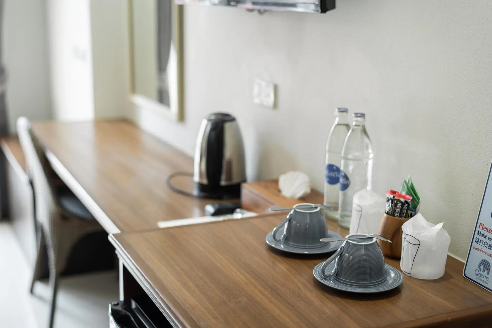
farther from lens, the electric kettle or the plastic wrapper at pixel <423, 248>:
The electric kettle.
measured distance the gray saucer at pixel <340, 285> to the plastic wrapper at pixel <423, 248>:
0.5 ft.
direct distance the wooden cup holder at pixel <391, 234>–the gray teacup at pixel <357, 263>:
0.5 ft.
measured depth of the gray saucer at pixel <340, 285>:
4.6 ft.
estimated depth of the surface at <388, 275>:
4.7 ft.
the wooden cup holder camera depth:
5.0 ft.
